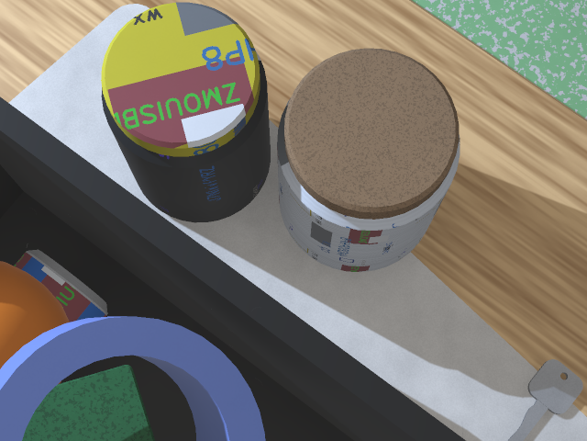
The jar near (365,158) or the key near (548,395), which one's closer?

The jar

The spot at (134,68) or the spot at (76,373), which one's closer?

The spot at (134,68)

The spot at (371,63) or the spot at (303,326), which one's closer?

The spot at (303,326)

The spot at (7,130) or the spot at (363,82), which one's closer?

The spot at (7,130)

